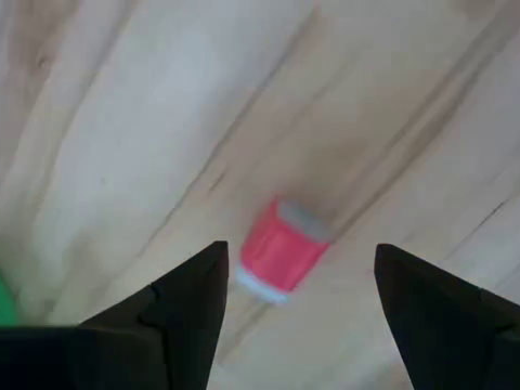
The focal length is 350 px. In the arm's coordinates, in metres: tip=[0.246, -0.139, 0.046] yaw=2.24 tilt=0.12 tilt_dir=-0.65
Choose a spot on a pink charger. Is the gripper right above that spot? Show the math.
Pink charger: pixel (287, 242)
Spot straight below the gripper: (306, 188)
Error right in the picture ≈ -0.006 m
Error up in the picture ≈ -0.011 m
Picture right, in the arm's axes = (cos(yaw), sin(yaw)) = (cos(2.24), sin(2.24)) = (-0.620, 0.784)
Picture up, in the arm's axes = (-sin(yaw), cos(yaw)) = (-0.784, -0.620)
Move = error right × picture right + error up × picture up = -0.006 × (-0.620, 0.784) + (-0.011) × (-0.784, -0.620) = (0.012, 0.002) m
New position = tip + move = (0.246, -0.139) + (0.012, 0.002) = (0.258, -0.137) m
Length of the move = √(0.012² + 0.002²) = 0.012 m
Lined up (within 0.02 m)? 0.012 < 0.02, so yes
